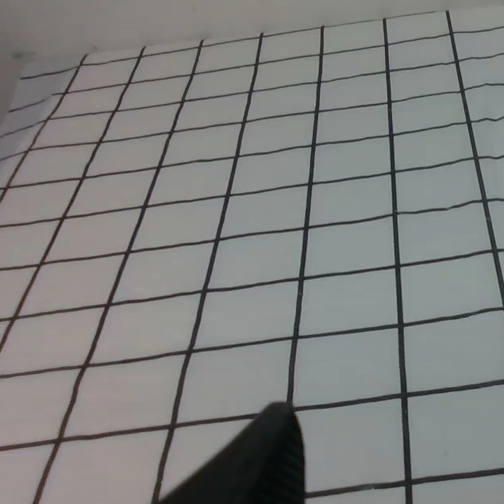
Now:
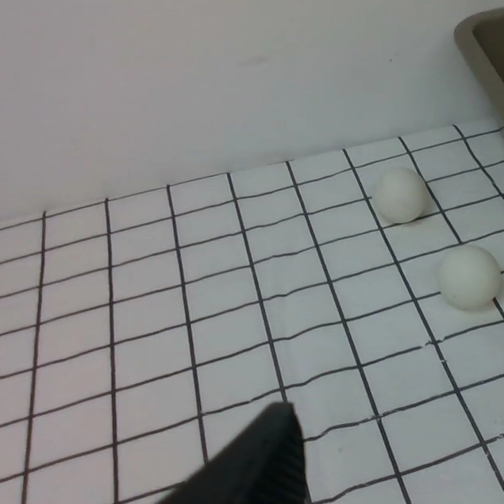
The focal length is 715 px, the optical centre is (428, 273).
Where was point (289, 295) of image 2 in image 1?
[499, 120]
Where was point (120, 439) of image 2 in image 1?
[311, 225]
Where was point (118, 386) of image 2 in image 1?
[314, 181]
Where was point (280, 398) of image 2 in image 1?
[482, 209]
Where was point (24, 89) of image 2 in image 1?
out of view
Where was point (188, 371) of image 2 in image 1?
[386, 175]
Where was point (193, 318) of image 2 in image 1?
[396, 131]
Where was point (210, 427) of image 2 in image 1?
[404, 226]
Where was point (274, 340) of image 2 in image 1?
[479, 157]
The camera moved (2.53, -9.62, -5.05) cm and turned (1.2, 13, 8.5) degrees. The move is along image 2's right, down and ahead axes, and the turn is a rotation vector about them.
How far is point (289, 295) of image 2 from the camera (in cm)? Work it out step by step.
Match in image 1: (499, 120)
Lens distortion: small
With the camera's turn undone = (499, 120) rotated by (-1.2, -13, -8.5) degrees = (314, 138)
Shift in y = 138 - 295 = -157 px
Pixels from centre = 138 - 273 = -135 px
Depth = (focal length × move down - pixels from centre × move ahead) / shift = (715 × (-9.62) - (-135) × (-5.05)) / (-157) = (-6878.3 - 681.75) / (-157) = -7560.05 / (-157) = 48.2 cm
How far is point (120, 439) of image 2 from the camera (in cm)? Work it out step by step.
Match in image 1: (311, 225)
Lens distortion: small
With the camera's turn undone = (311, 225) rotated by (-1.2, -13, -8.5) degrees = (130, 269)
Shift in y = 269 - 439 = -170 px
Pixels from centre = 269 - 273 = -4 px
Depth = (focal length × move down - pixels from centre × move ahead) / shift = (715 × (-9.62) - (-4) × (-5.05)) / (-170) = (-6878.3 - 20.2) / (-170) = -6898.5 / (-170) = 40.6 cm
